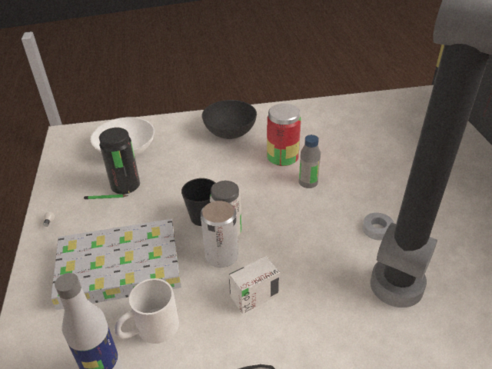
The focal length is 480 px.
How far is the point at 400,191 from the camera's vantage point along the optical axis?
1.10 m

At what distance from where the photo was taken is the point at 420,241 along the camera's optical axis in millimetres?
783

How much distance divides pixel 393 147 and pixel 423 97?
0.28m

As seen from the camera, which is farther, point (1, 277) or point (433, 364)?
point (1, 277)

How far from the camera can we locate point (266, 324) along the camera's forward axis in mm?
845

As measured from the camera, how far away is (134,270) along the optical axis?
35.30 inches

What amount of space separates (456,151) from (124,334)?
1.931 ft

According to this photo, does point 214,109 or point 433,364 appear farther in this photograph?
point 214,109

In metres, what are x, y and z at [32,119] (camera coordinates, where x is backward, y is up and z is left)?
(-2.675, 0.359, 1.178)

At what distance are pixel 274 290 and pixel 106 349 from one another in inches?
12.03

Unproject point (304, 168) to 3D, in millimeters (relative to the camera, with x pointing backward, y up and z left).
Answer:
(-1085, 35, -132)

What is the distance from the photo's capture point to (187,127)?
1320 mm

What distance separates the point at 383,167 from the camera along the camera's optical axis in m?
1.17

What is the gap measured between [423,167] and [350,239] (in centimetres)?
32.1

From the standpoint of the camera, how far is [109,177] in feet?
3.56

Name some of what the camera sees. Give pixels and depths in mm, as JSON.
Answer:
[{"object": "jar", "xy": [119, 160], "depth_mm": 1047}, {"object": "bowl", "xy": [229, 118], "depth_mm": 1329}]

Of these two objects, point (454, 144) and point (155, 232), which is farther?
point (155, 232)

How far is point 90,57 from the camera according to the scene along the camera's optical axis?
325.8cm
